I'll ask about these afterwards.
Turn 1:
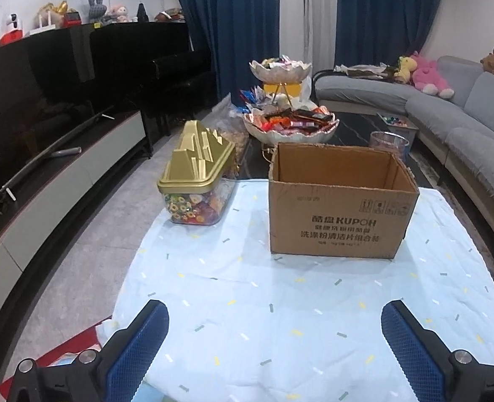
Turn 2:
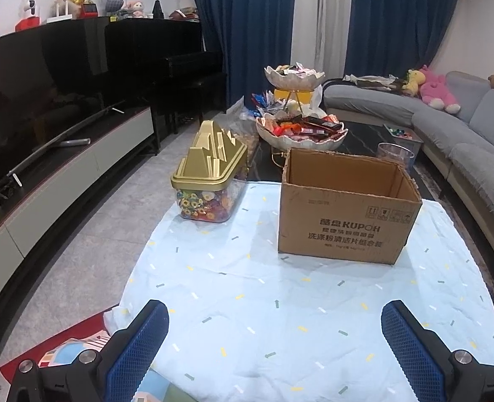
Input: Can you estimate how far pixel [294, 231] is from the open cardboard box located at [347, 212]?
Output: It's about 100mm.
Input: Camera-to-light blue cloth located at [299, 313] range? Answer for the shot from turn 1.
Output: It's roughly 351mm from the lens.
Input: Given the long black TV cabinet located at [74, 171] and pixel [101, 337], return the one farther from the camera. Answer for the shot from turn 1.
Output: the long black TV cabinet located at [74, 171]
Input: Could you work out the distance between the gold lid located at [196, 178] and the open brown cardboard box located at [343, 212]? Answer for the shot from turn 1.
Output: It's about 276mm.
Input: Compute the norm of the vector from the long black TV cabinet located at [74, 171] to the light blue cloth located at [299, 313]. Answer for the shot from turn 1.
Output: Around 1293mm.
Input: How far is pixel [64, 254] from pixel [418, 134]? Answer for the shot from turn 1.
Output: 2401mm
